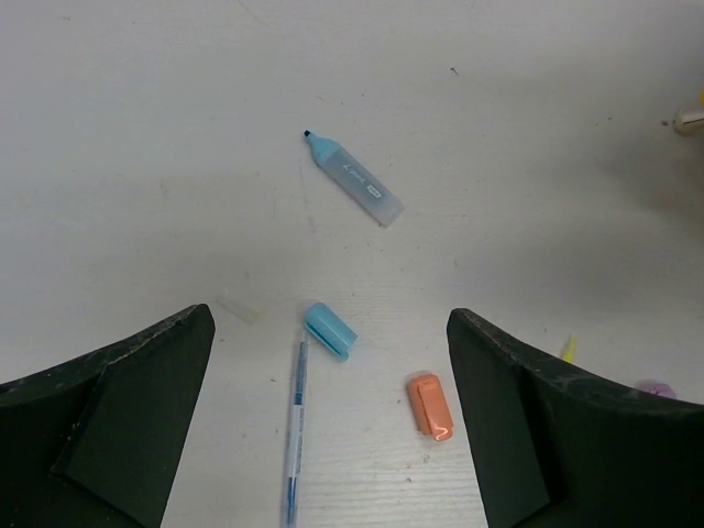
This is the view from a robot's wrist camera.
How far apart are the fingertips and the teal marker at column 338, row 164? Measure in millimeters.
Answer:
roughly 220 millimeters
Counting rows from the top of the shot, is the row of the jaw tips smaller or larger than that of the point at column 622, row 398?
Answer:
The row number is smaller for the jaw tips.
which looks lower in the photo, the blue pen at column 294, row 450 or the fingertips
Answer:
In the photo, the blue pen at column 294, row 450 appears lower than the fingertips.
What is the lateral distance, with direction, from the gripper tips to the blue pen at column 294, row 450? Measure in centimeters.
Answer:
About 3.0 centimeters to the left, I think.
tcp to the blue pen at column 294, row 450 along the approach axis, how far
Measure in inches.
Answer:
The blue pen at column 294, row 450 is 0.4 inches ahead.
